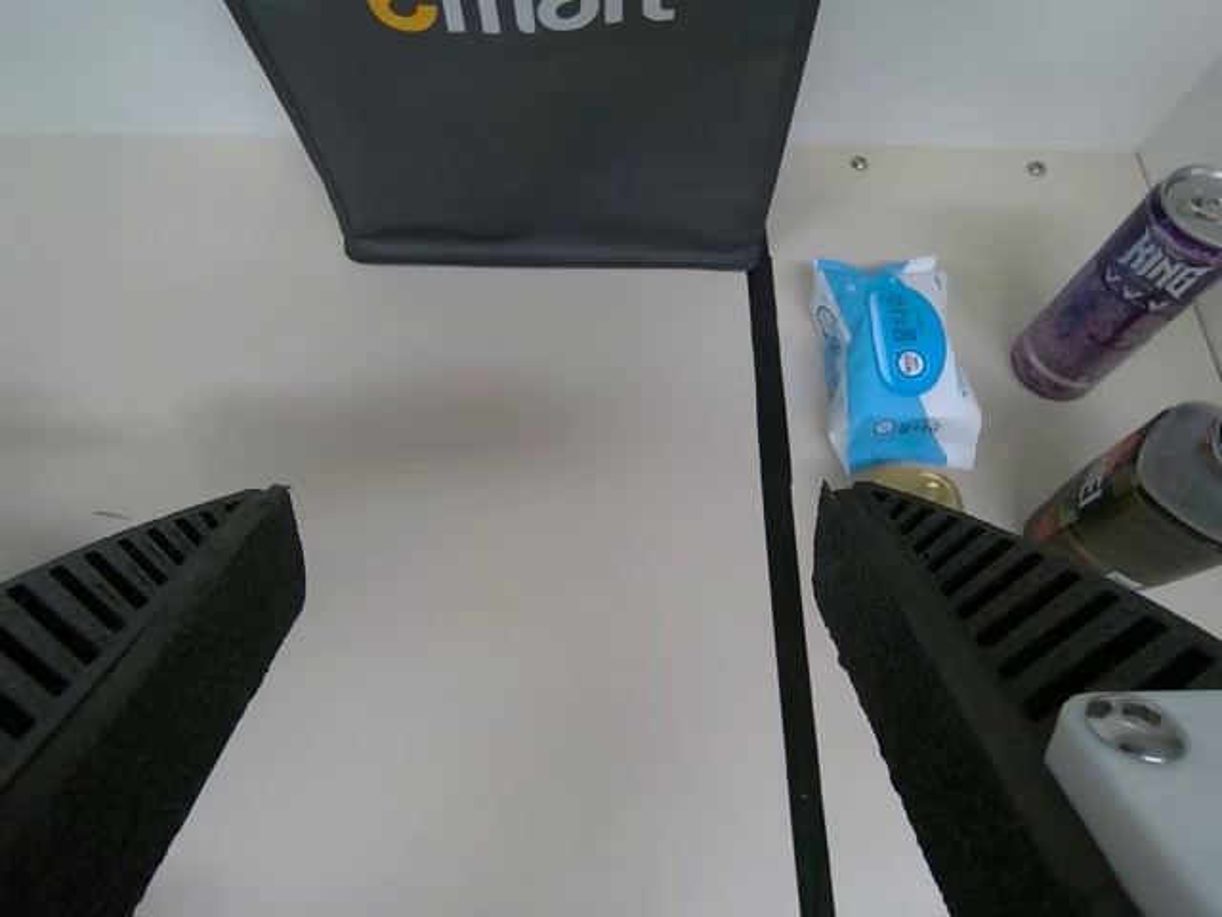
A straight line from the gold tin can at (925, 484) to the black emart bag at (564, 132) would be 29.2 centimeters long.
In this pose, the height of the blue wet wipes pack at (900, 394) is 6.0 centimeters.
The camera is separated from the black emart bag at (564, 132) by 44.0 centimeters.
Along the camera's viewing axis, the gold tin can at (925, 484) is 42.6 centimeters out.
